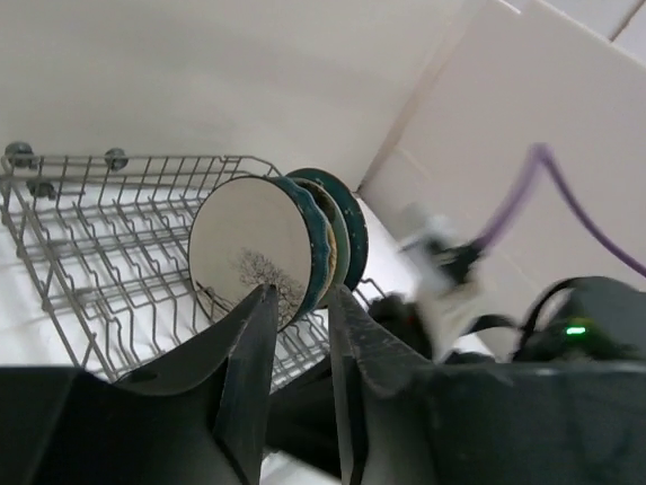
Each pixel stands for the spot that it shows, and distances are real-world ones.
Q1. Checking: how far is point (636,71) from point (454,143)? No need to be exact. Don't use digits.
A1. Thirty-four centimetres.

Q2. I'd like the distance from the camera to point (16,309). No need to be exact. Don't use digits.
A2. Forty-eight centimetres.

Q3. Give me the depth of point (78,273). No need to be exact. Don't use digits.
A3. Fifty-five centimetres.

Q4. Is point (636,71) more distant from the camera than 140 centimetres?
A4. No.

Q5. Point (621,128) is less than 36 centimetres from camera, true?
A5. No.

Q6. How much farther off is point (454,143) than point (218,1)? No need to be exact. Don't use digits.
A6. Thirty-seven centimetres.

